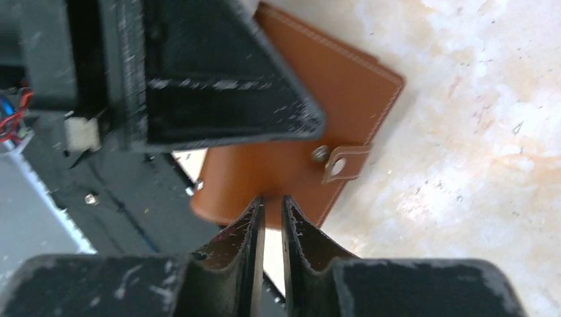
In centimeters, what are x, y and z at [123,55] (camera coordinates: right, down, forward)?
(-4.6, -3.1, 8.4)

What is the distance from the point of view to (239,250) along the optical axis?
7.8cm

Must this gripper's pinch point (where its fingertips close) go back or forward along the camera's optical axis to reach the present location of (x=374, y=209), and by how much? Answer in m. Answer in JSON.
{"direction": "forward", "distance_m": 0.030}

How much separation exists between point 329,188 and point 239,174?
5.1 centimetres

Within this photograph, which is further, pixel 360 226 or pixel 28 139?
pixel 28 139

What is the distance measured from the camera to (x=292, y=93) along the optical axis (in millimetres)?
122

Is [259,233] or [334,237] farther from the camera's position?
[334,237]

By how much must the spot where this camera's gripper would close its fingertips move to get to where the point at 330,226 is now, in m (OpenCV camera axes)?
(0.037, 0.023, 0.040)

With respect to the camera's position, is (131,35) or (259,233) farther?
(259,233)

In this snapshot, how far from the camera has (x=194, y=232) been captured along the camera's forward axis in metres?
0.218

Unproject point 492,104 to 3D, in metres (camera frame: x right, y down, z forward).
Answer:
(0.113, -0.030, 0.151)

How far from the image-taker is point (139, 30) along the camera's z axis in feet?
0.271

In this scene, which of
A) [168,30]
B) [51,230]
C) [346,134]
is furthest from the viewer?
[51,230]

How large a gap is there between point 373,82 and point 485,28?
0.066m

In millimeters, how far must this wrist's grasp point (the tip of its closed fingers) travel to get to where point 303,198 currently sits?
18

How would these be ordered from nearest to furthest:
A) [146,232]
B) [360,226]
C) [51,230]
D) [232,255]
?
[232,255] → [360,226] → [146,232] → [51,230]

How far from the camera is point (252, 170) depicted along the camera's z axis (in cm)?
14.3

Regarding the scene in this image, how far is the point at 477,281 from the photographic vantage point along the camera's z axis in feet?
0.104

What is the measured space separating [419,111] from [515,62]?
0.050 meters

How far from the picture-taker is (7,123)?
0.242m

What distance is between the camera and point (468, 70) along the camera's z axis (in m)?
0.151

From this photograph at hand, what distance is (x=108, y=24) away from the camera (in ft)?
0.261

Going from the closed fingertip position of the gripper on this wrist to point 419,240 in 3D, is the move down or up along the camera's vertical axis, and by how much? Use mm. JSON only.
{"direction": "down", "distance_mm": 29}

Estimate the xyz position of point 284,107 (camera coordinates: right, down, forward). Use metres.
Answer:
(0.001, -0.023, 0.124)

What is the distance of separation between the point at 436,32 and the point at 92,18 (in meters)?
0.157

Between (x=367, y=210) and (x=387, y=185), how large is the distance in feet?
0.067

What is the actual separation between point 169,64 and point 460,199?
0.545ft
